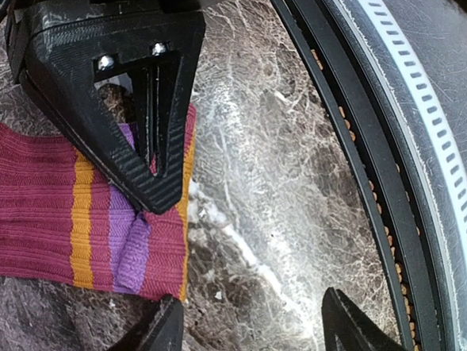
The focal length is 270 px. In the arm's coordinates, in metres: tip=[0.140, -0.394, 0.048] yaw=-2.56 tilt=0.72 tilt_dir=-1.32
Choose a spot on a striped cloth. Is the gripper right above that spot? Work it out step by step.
Striped cloth: pixel (71, 229)
Spot straight below the gripper: (234, 288)
Offset right in the picture ~ -0.078 m
Offset up in the picture ~ 0.026 m
Picture right, in the arm's axes = (cos(yaw), sin(yaw)) = (cos(-2.56), sin(-2.56)) = (-0.836, -0.549)
Picture up, in the arm's axes = (-sin(yaw), cos(yaw)) = (0.549, -0.836)
Move = offset right * picture right + offset up * picture up = -0.078 * (-0.836, -0.549) + 0.026 * (0.549, -0.836) = (0.079, 0.021) m
New position = tip + move = (0.140, -0.394) + (0.079, 0.021) = (0.219, -0.373) m
Distance to move = sqrt(0.079**2 + 0.021**2) = 0.082 m
Lined up (within 0.02 m)? 0.082 >= 0.02, so no
